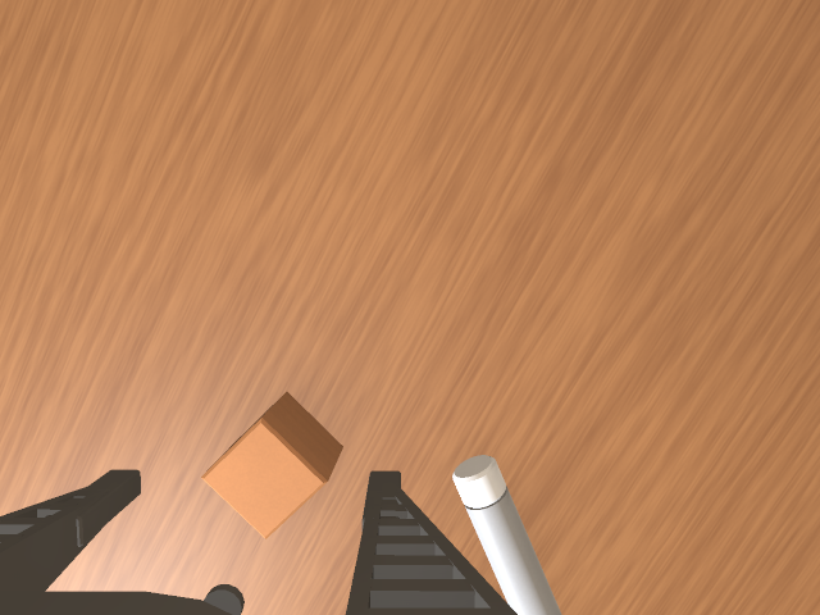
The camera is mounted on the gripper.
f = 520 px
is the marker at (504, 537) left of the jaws no
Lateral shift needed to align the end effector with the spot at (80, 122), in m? 0.058 m to the left
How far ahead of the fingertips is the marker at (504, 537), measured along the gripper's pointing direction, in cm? approximately 1.1 cm
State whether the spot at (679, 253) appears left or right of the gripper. right
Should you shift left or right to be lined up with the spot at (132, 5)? left
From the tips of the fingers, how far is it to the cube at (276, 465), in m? approximately 0.007 m
